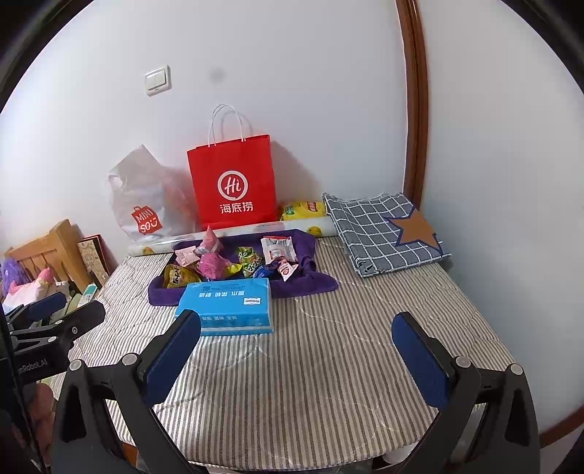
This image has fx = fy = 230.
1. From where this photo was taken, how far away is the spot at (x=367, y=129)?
Looks like 24.0 inches.
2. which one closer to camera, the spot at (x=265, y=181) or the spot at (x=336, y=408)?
The spot at (x=336, y=408) is closest.
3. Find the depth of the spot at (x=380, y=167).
Close to 26.8 inches.
